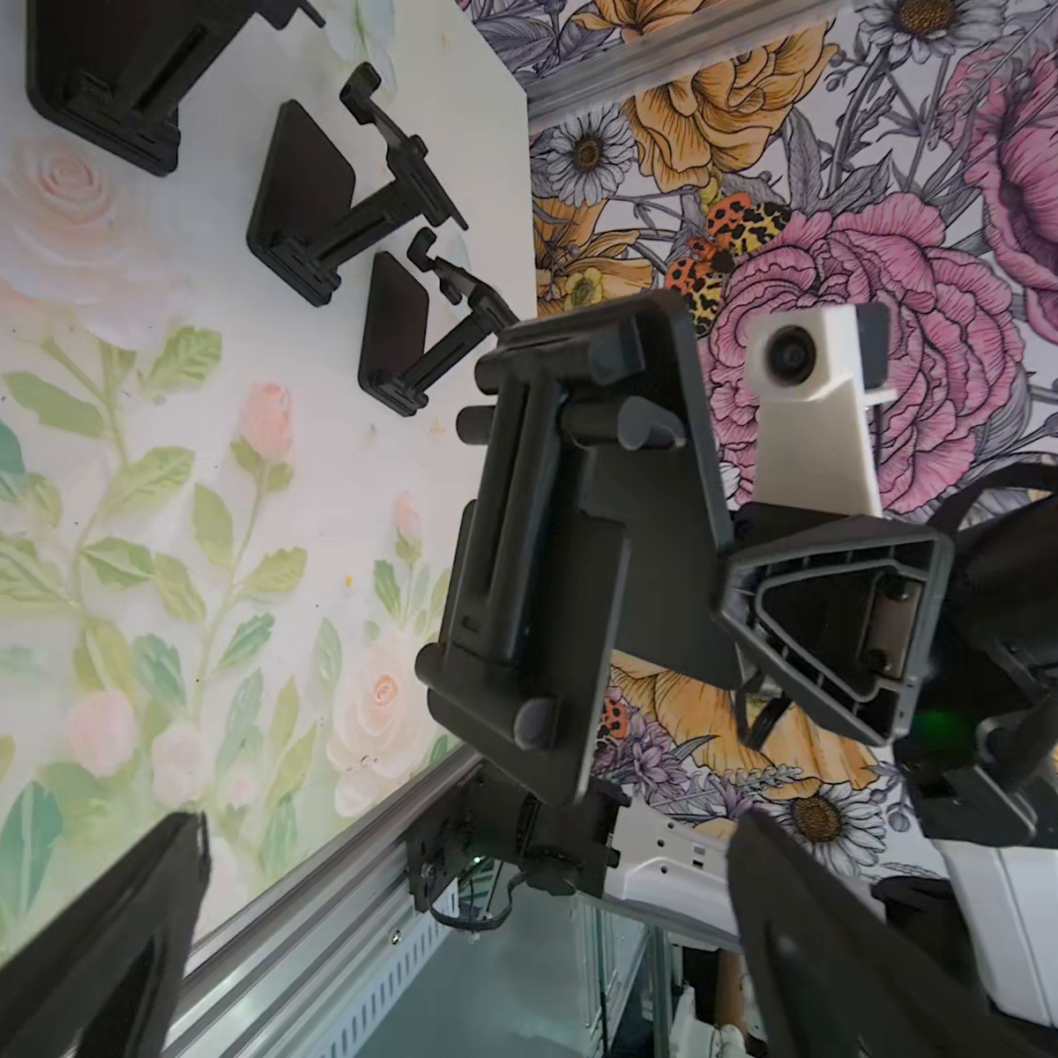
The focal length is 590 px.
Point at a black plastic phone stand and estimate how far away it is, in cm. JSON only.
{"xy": [311, 251], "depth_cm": 38.9}
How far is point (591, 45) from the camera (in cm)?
73.2
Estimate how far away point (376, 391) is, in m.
0.48
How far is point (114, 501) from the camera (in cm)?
30.4
